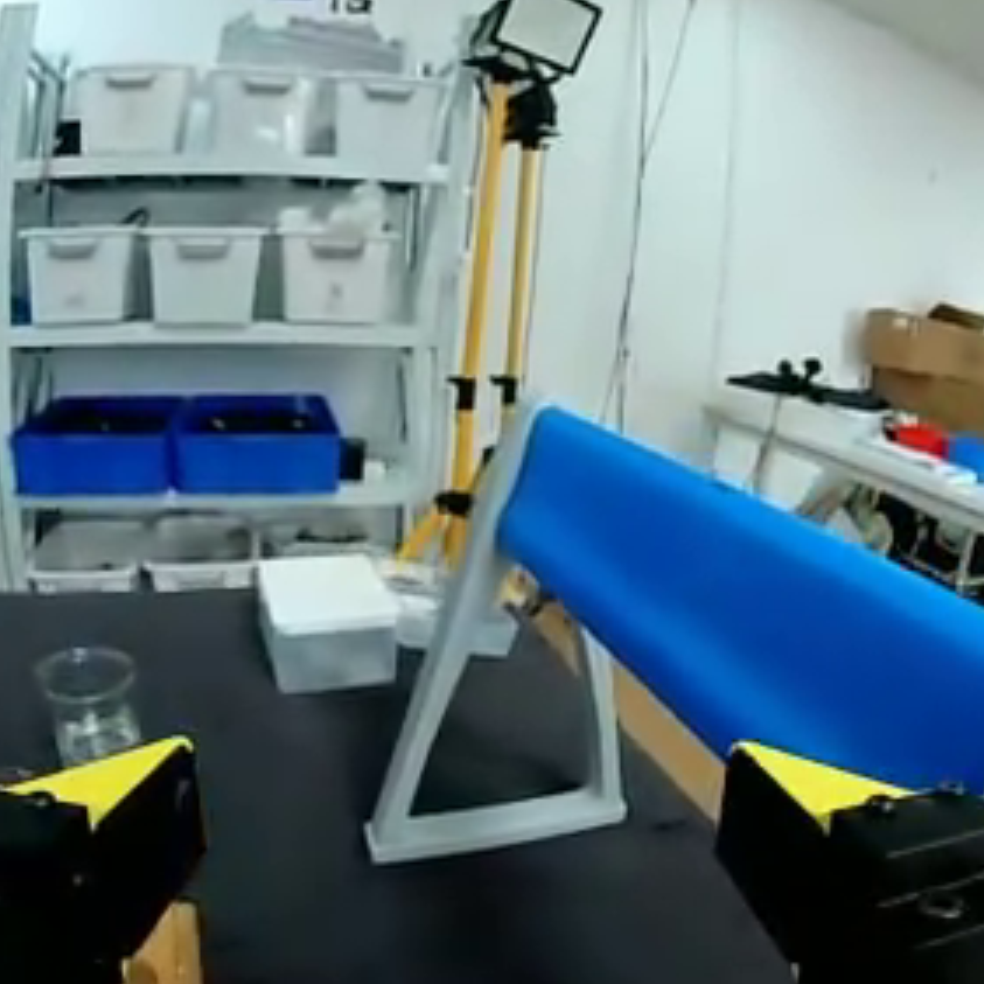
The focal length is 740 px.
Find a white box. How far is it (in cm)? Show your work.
Location: (323, 604)
Endpoints: (264, 625), (393, 625)
Size in the image = 393 - 264 = 129 px
Actual size ~ 10.3 cm
Distance = focal length * actual size / size in the image = 740 * 10.3 / 129 = 59.1 cm
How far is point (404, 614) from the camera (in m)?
0.61
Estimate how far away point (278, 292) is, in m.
1.76
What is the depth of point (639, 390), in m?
2.72
